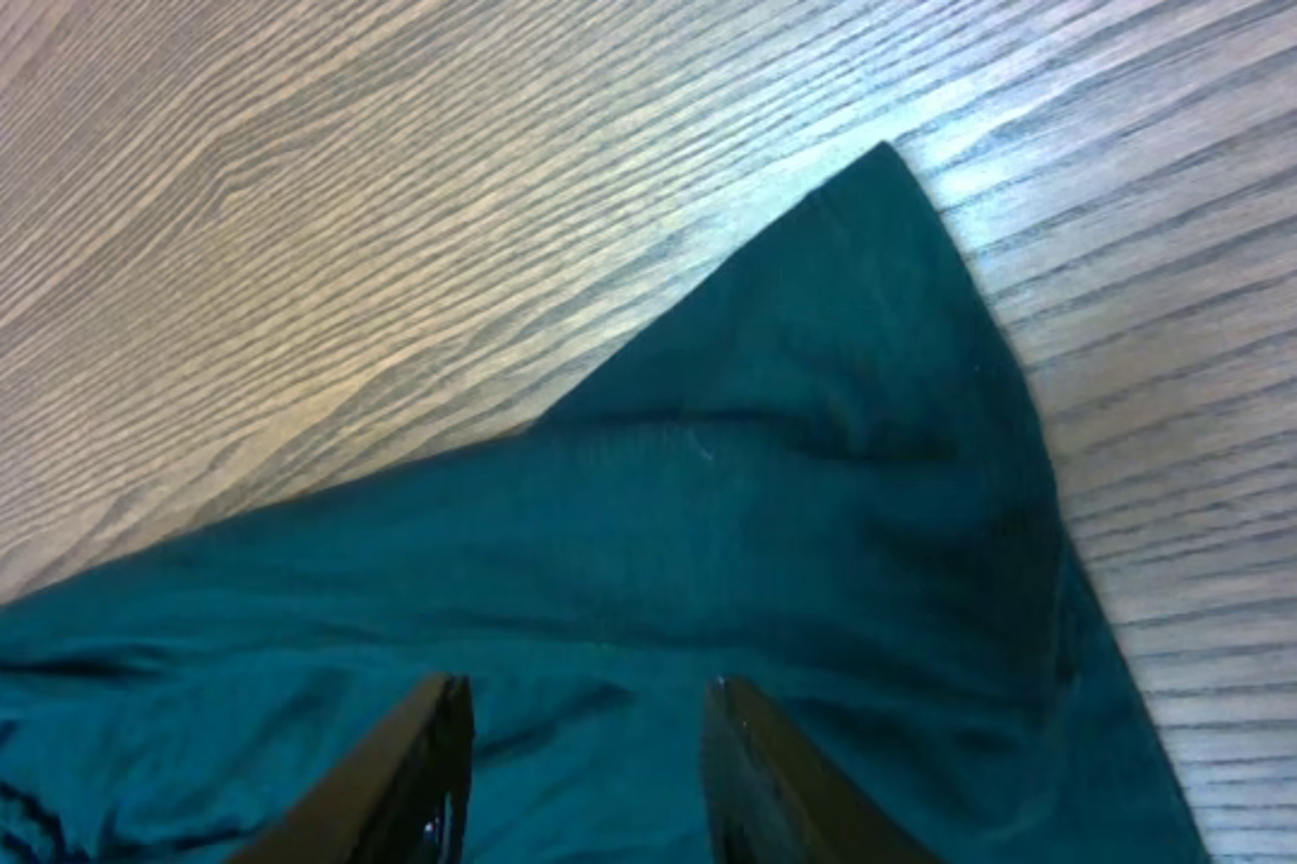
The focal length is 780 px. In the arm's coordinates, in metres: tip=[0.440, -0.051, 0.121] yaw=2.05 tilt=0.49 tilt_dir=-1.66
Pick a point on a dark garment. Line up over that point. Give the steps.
Dark garment: pixel (768, 513)
Where the gripper would land: (775, 489)
Gap right in the picture ≈ -0.001 m
Gap up in the picture ≈ -0.007 m
Picture right, in the arm's axes = (cos(yaw), sin(yaw)) = (cos(2.05), sin(2.05)) = (-0.461, 0.887)
Picture up, in the arm's axes = (-sin(yaw), cos(yaw)) = (-0.887, -0.461)
Move = gap right × picture right + gap up × picture up = -0.001 × (-0.461, 0.887) + (-0.007) × (-0.887, -0.461) = (0.007, 0.002) m
Goal = tip + move = (0.440, -0.051) + (0.007, 0.002) = (0.447, -0.049) m
Length of the move = √(0.007² + 0.002²) = 0.007 m
Already lined up (within 0.02 m)? 0.007 < 0.02, so yes
